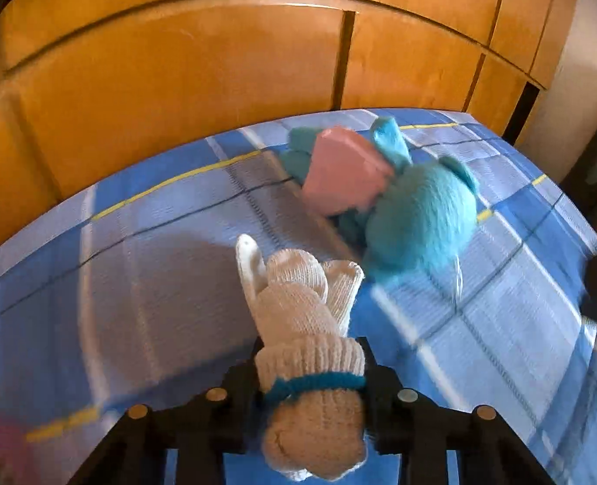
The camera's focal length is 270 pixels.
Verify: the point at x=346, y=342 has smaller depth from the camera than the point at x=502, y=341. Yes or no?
Yes
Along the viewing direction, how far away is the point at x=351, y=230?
17.6 centimetres
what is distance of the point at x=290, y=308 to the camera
10.3 centimetres
